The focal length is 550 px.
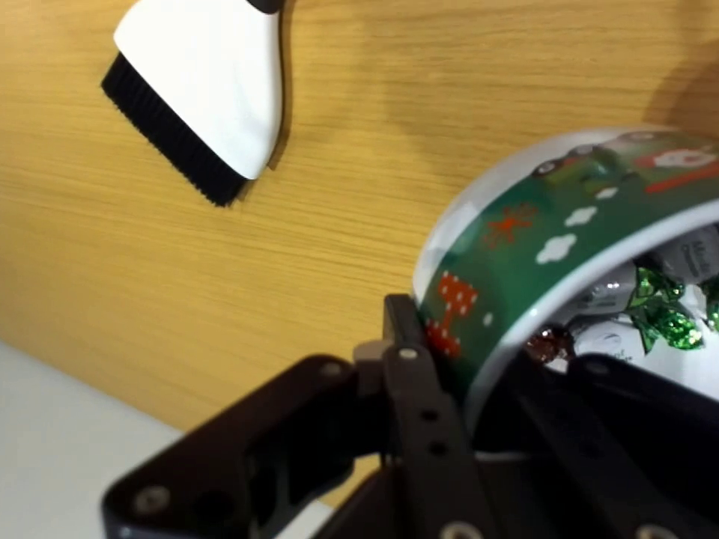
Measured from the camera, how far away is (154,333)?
76.2 cm

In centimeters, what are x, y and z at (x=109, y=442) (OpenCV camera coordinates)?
(-47.0, 32.5, 100.4)

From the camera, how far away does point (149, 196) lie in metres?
0.549

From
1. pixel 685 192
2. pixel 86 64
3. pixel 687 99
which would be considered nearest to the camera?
pixel 685 192

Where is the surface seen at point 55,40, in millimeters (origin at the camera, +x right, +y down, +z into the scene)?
(-278, -210, 485)

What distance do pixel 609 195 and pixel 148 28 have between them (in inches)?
14.70

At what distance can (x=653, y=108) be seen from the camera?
0.892 ft

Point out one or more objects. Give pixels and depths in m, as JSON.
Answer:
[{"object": "mug", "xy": [557, 218], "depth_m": 0.116}]

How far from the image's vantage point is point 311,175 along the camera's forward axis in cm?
41.1

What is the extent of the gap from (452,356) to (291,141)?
1.000 feet

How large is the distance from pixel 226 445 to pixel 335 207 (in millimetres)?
335

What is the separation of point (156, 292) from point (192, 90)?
1.132 feet

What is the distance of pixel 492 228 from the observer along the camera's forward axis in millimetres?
130

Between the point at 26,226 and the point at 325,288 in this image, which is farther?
the point at 26,226

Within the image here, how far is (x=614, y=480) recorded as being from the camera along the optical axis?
3.25 inches

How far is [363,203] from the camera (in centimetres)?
40.3

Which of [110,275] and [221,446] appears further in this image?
[110,275]

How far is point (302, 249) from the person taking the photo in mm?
472
